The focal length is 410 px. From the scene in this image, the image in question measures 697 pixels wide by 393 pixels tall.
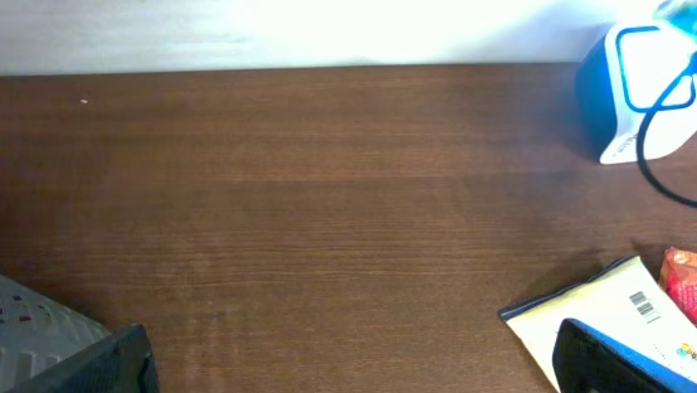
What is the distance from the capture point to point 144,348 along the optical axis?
0.095 meters

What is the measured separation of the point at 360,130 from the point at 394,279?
16.8cm

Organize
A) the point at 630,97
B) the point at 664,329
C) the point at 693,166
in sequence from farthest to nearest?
the point at 693,166 → the point at 630,97 → the point at 664,329

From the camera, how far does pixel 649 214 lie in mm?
408

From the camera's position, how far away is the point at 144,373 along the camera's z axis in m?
0.095

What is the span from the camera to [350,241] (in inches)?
15.82

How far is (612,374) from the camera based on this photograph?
7.2 cm

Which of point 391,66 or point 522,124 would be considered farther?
point 391,66

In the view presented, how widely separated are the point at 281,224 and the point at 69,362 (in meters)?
0.335

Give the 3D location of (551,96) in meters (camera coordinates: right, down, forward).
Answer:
(0.236, -0.116, 0.468)

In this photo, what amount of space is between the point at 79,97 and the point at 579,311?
570 mm

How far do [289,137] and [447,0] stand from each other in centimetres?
21.4

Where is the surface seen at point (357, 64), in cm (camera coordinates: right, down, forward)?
(1.2, -15.7, 48.9)

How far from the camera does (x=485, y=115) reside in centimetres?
45.9

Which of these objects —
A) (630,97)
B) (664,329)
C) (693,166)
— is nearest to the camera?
(664,329)

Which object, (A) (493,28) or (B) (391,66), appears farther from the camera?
(B) (391,66)

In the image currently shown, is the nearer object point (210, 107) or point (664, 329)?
point (664, 329)

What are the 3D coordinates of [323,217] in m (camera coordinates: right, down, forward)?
(-0.024, 0.021, 0.412)

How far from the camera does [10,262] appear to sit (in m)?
0.397

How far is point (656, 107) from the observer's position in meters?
0.373

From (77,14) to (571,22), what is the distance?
0.518 meters

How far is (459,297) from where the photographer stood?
378 mm

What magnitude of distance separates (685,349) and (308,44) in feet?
1.492
